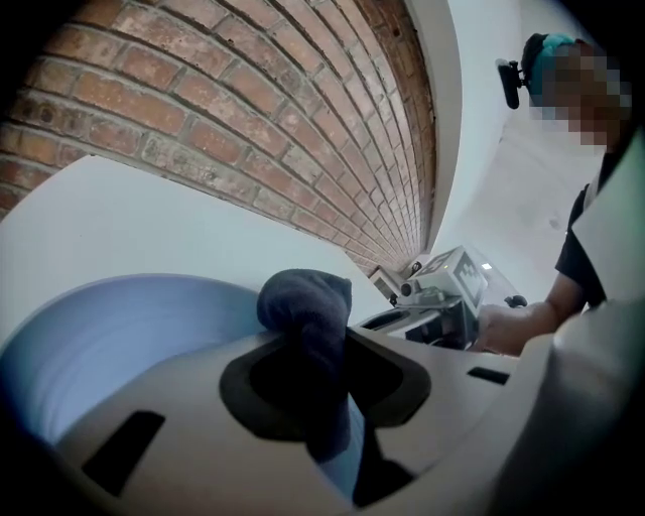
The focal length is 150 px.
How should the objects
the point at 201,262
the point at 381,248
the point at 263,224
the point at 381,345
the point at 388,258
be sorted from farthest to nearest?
the point at 388,258
the point at 381,248
the point at 263,224
the point at 201,262
the point at 381,345

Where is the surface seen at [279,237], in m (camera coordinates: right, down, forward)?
(-0.101, -0.042, 0.350)

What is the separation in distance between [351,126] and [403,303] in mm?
421

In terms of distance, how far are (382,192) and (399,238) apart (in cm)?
68.9

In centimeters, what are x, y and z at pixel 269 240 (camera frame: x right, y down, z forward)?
(-11.0, -3.1, 30.6)

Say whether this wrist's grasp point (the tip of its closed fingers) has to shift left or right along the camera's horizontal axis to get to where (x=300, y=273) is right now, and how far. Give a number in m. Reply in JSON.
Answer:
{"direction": "left", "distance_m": 0.024}

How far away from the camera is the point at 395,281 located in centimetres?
129.8

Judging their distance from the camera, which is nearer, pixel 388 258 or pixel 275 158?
pixel 275 158

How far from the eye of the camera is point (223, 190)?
0.886 feet

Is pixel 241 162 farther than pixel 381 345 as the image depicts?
Yes

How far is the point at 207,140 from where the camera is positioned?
0.622 feet

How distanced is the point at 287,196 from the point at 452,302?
38.9cm

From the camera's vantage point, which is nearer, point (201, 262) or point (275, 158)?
point (201, 262)

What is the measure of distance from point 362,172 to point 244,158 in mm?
360

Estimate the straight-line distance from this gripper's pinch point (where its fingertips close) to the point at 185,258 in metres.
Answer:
0.172

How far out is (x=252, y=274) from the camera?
20.3 cm

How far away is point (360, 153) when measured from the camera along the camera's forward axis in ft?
1.299

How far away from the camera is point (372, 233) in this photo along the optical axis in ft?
2.613

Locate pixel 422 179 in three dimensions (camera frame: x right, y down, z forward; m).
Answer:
(0.567, -0.427, 0.718)

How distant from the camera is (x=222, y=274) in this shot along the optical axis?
164 millimetres

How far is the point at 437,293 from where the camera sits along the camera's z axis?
0.147m

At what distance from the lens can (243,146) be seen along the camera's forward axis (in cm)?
23.5

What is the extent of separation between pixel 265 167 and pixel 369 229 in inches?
23.01

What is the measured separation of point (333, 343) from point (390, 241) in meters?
1.110

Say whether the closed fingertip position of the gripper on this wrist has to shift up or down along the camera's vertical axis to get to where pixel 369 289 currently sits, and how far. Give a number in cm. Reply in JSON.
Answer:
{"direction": "down", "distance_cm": 7.1}

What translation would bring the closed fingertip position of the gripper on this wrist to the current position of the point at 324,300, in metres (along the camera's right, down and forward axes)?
(-0.007, -0.023, -0.012)

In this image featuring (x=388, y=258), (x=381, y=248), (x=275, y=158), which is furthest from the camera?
(x=388, y=258)
